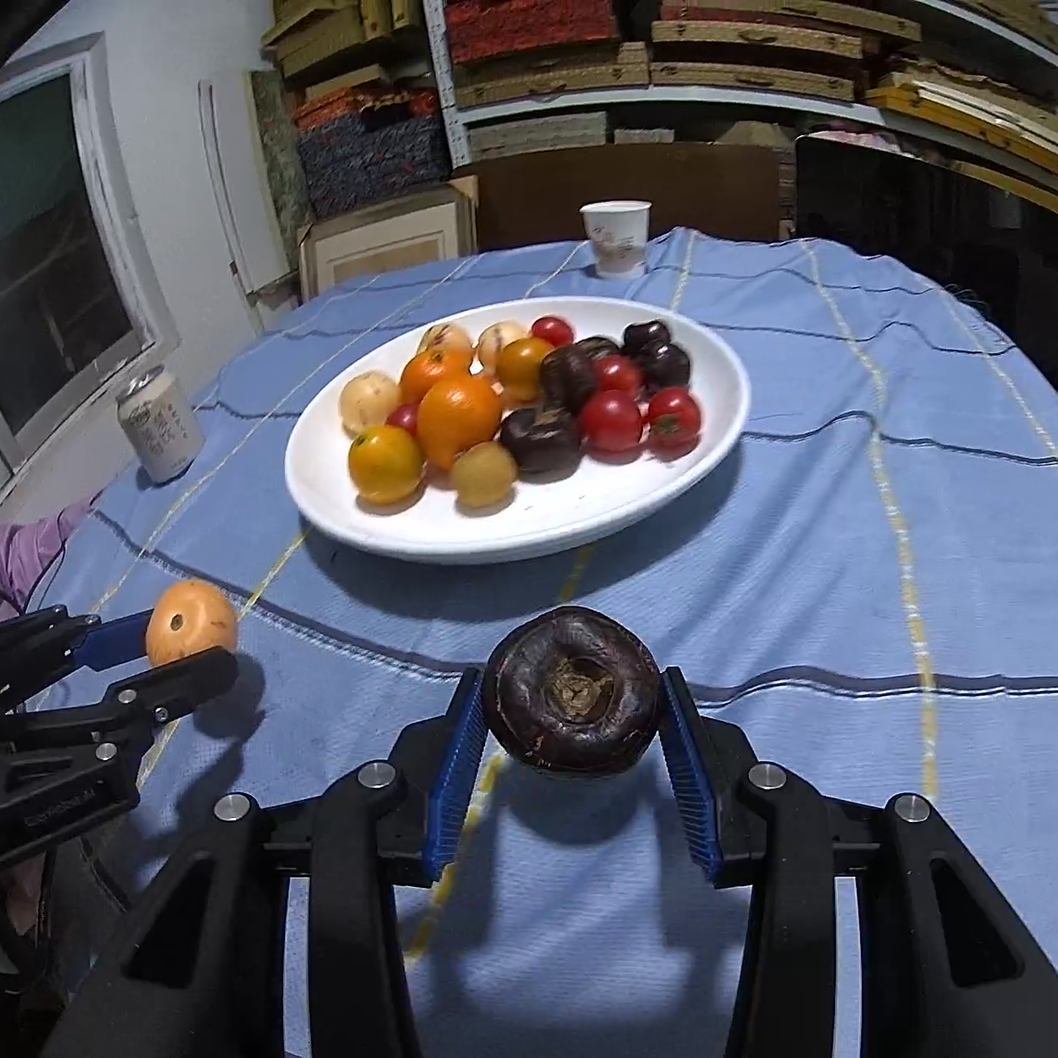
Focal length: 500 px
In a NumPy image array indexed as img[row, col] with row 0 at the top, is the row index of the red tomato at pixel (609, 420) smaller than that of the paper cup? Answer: no
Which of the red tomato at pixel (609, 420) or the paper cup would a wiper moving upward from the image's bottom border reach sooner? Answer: the red tomato
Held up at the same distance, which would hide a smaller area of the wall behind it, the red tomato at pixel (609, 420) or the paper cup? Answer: the red tomato
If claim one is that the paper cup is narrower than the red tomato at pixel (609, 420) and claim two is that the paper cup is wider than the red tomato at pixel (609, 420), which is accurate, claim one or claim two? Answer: claim two
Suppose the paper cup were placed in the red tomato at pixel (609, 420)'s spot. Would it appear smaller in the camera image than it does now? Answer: no
